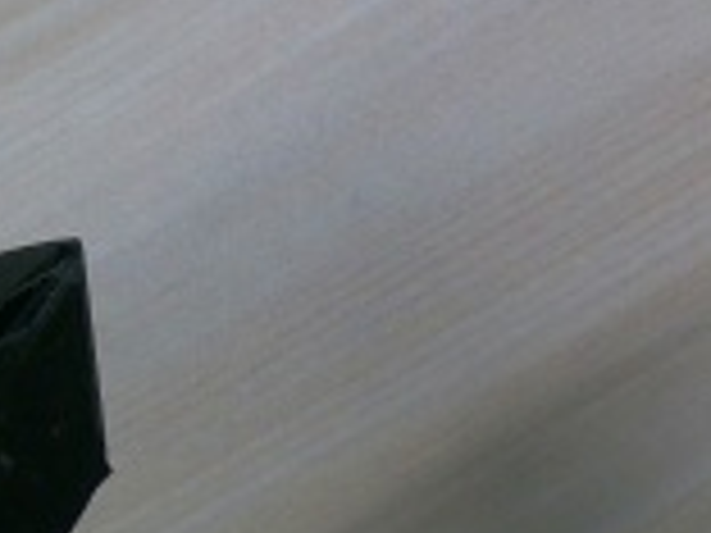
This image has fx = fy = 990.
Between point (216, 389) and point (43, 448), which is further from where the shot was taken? point (216, 389)
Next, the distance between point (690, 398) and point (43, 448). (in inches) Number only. 3.9
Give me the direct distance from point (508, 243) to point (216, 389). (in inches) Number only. 2.0
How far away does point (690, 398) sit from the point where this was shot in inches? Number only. 5.9
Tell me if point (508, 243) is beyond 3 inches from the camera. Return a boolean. true
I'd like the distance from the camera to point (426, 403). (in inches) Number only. 6.1
